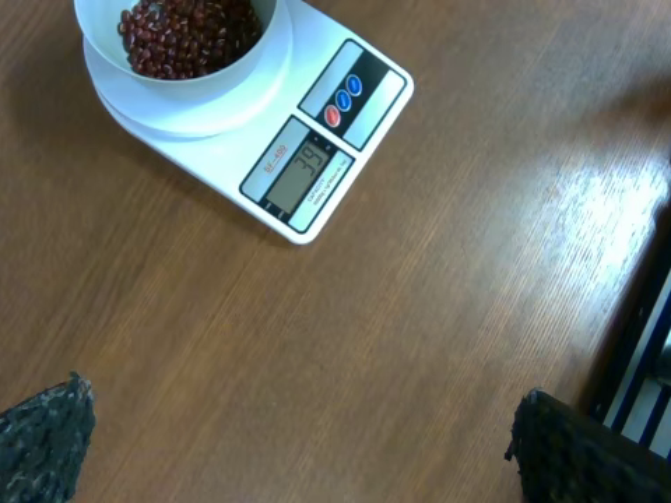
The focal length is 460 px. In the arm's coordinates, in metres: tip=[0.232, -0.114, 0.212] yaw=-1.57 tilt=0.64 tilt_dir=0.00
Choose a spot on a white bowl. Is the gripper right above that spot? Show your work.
White bowl: pixel (104, 35)
Going straight down, the gripper lands at: (309, 358)
Offset right in the image ~ -0.129 m
Offset up in the image ~ 0.198 m
Image right, in the arm's axes = (cos(yaw), sin(yaw)) = (cos(-1.57), sin(-1.57)) = (0.001, -1.000)
Image up, in the arm's axes = (-sin(yaw), cos(yaw)) = (1.000, 0.001)
Move = offset right * image right + offset up * image up = -0.129 * (0.001, -1.000) + 0.198 * (1.000, 0.001) = (0.198, 0.129) m
Target = tip + move = (0.232, -0.114) + (0.198, 0.129) = (0.430, 0.015) m
Distance to move = sqrt(0.198**2 + 0.129**2) = 0.236 m
Lined up (within 0.02 m)? 0.236 >= 0.02, so no
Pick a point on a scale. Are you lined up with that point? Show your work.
Scale: pixel (274, 140)
Going straight down, the gripper lands at: (309, 358)
Offset right in the image ~ -0.026 m
Offset up in the image ~ 0.150 m
Image right, in the arm's axes = (cos(yaw), sin(yaw)) = (cos(-1.57), sin(-1.57)) = (0.001, -1.000)
Image up, in the arm's axes = (-sin(yaw), cos(yaw)) = (1.000, 0.001)
Move = offset right * image right + offset up * image up = -0.026 * (0.001, -1.000) + 0.150 * (1.000, 0.001) = (0.150, 0.026) m
Target = tip + move = (0.232, -0.114) + (0.150, 0.026) = (0.382, -0.088) m
Distance to move = sqrt(0.150**2 + 0.026**2) = 0.152 m
Lined up (within 0.02 m)? 0.152 >= 0.02, so no
